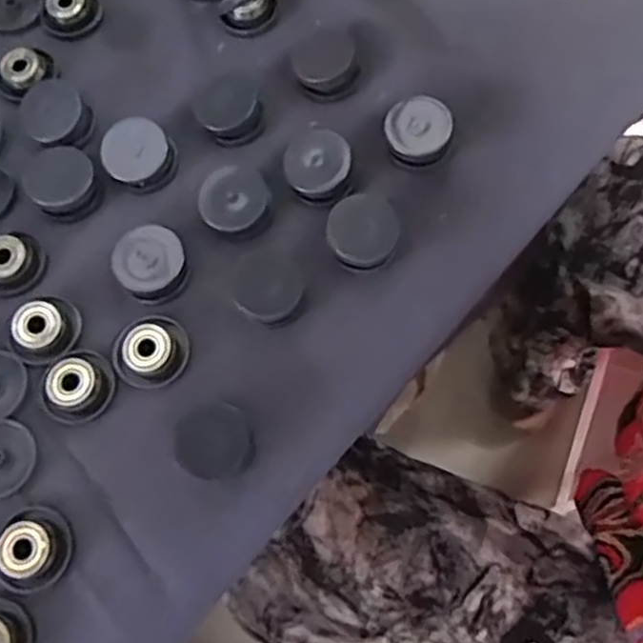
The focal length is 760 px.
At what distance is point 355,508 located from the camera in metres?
0.393

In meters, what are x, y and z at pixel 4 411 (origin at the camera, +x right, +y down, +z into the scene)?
(-0.144, 0.040, 0.356)

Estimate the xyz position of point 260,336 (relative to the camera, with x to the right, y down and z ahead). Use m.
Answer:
(-0.028, 0.007, 0.358)

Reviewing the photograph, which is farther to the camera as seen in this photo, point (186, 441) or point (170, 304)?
point (170, 304)

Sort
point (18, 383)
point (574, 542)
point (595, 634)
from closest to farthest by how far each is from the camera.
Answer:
point (18, 383) → point (595, 634) → point (574, 542)

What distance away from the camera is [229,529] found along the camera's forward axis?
0.334 m

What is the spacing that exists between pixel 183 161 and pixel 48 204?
0.227 ft

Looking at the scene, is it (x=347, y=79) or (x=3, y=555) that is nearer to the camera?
(x=3, y=555)

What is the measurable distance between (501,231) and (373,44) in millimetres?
122

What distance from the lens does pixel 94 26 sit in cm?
42.8

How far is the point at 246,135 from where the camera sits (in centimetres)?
39.3

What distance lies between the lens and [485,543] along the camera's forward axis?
1.324 feet

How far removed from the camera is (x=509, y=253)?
1.227ft

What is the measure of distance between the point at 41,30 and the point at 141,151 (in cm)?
11.5

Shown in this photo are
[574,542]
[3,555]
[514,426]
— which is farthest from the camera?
[514,426]

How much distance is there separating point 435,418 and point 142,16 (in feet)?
1.724

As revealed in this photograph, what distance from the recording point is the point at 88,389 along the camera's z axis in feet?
1.149

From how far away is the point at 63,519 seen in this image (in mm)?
343

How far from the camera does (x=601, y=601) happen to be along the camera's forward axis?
40.7 cm

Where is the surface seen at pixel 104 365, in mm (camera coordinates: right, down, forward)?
(-100, 20, 360)

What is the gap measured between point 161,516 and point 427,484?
0.497 feet

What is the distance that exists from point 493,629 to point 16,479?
0.798ft

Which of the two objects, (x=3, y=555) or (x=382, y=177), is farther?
(x=382, y=177)
